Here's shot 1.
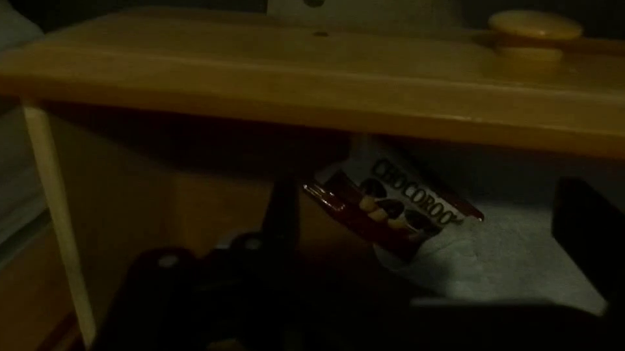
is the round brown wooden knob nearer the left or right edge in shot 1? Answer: right
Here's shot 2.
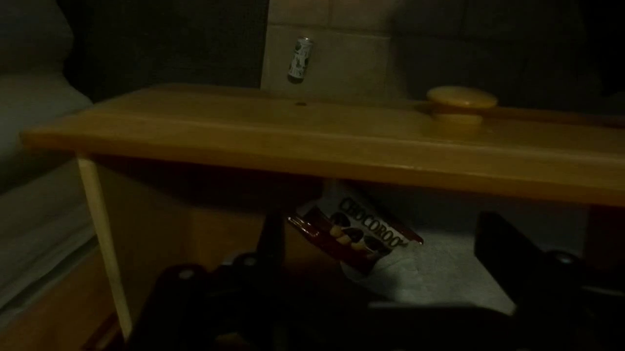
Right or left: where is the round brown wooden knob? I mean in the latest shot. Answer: right
